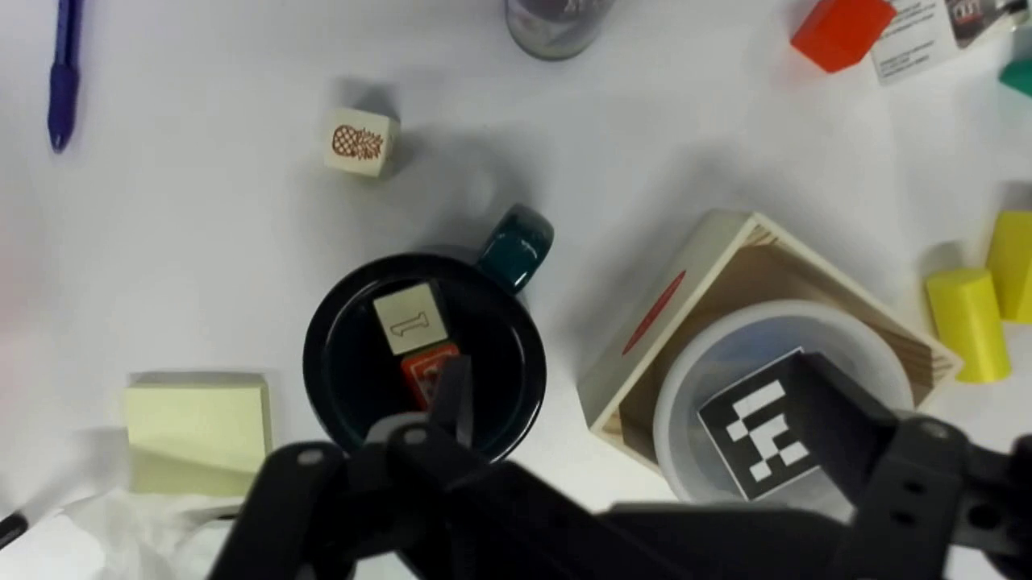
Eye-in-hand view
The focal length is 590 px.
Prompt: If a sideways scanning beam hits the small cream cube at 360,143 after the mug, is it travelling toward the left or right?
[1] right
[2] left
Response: 2

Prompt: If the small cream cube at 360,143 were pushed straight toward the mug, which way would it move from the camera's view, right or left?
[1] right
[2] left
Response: 1

